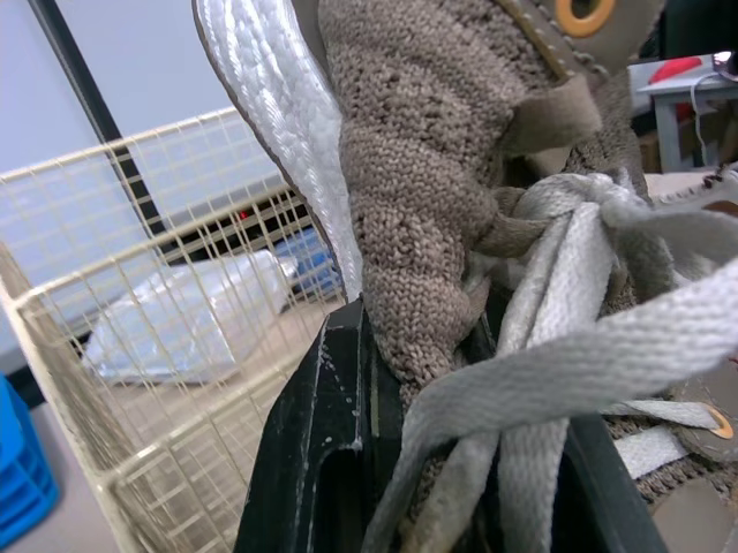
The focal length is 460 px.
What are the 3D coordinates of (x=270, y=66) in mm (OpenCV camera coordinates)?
(-23, -47, 101)

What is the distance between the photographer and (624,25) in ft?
0.223

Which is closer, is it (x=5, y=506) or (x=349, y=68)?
(x=349, y=68)

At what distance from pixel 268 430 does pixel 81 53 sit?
758 millimetres

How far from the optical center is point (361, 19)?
0.067 m

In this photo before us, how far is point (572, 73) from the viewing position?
0.216ft

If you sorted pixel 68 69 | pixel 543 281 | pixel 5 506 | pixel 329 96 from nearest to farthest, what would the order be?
pixel 543 281 < pixel 329 96 < pixel 5 506 < pixel 68 69

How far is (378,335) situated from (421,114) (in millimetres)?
32

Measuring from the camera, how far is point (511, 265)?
0.241ft

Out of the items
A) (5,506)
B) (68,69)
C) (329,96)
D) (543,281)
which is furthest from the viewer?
(68,69)

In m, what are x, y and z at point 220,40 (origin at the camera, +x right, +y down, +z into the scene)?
(-0.037, -0.058, 0.111)

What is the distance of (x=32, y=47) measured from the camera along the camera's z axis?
588mm

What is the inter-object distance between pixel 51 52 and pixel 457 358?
30.01 inches

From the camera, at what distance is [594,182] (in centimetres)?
6.8

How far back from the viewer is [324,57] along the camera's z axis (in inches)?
3.51

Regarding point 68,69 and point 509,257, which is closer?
point 509,257

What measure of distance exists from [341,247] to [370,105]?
1.86 inches

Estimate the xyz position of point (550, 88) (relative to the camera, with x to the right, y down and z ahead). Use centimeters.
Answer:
(2.6, -2.7, 6.5)

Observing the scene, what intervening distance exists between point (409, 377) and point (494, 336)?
1.7 centimetres

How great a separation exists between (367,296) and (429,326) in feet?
0.035

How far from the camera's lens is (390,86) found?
0.064 metres

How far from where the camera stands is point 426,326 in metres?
0.062

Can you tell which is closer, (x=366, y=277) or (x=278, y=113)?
(x=366, y=277)
